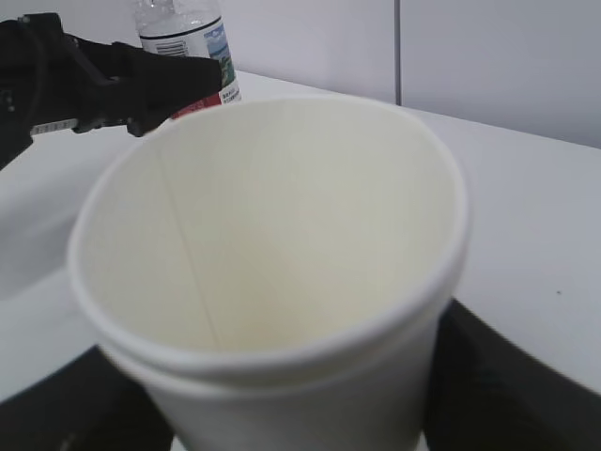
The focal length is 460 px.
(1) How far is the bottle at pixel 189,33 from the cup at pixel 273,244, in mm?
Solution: 254 mm
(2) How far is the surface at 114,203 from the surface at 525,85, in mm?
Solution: 397 mm
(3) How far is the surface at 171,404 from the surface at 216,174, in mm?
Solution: 57 mm
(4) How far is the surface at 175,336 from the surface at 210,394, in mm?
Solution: 35 mm
